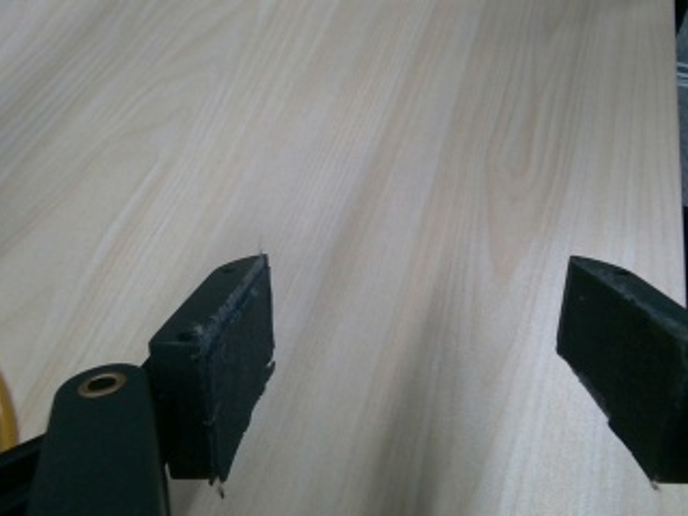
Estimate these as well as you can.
At what distance from the camera does the spot at pixel (87, 106) appear? Reply in plain English.
Answer: From the viewpoint of this photo, the spot at pixel (87, 106) is 23.7 cm away.
At what distance from the camera does the spot at pixel (362, 104) appear? Reply in plain English.
Answer: From the viewpoint of this photo, the spot at pixel (362, 104) is 22.8 cm away.
At what distance from the camera does the spot at pixel (80, 261) appear? Reply in plain English.
Answer: From the viewpoint of this photo, the spot at pixel (80, 261) is 19.2 cm away.
